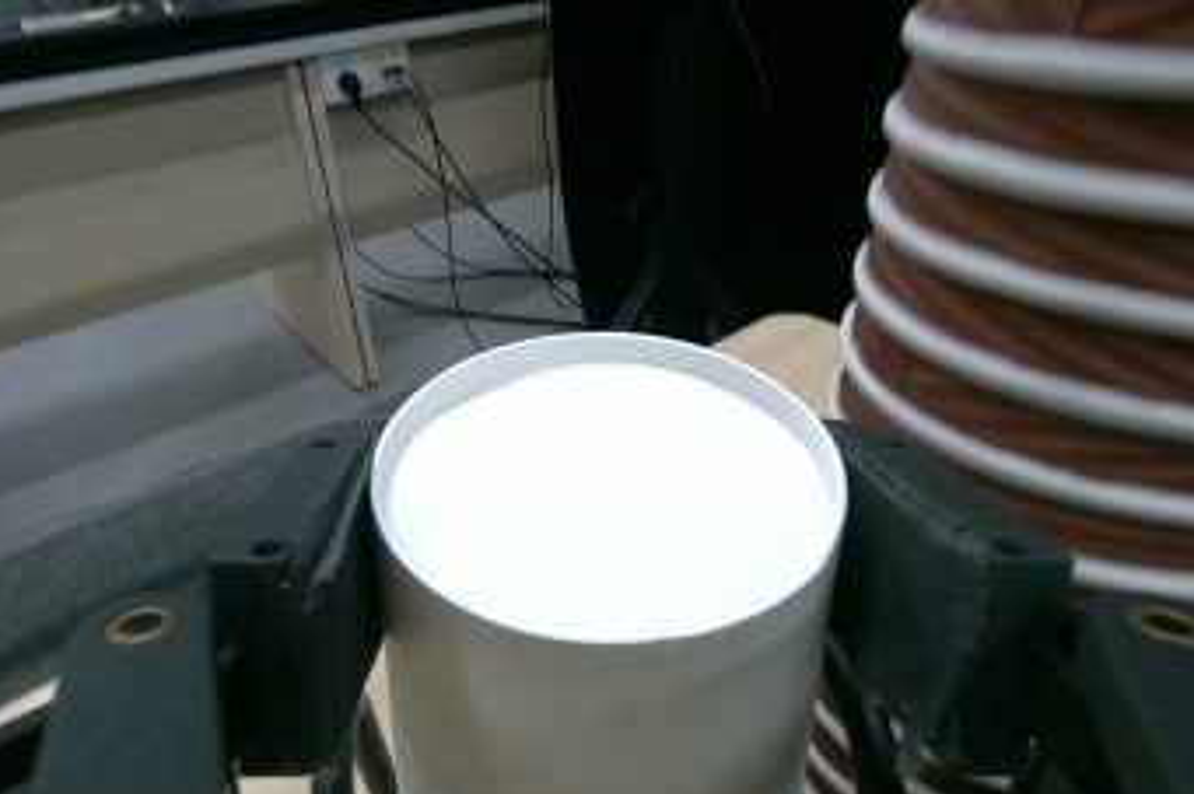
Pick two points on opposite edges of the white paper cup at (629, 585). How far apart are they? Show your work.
Actual size ≈ 4.9 cm
Endpoints: (383, 585), (831, 585)
Apparent size = 831 − 383 = 448 px
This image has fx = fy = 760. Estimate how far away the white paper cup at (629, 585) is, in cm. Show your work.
Distance = focal length × actual size / apparent size = 760 × 4.9 / 448 = 8.3 cm
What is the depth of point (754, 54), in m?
1.179
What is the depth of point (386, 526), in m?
0.084
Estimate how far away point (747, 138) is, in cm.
125.2
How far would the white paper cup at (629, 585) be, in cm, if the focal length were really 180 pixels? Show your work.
Distance = focal length × actual size / apparent size = 180 × 4.9 / 448 = 2.0 cm
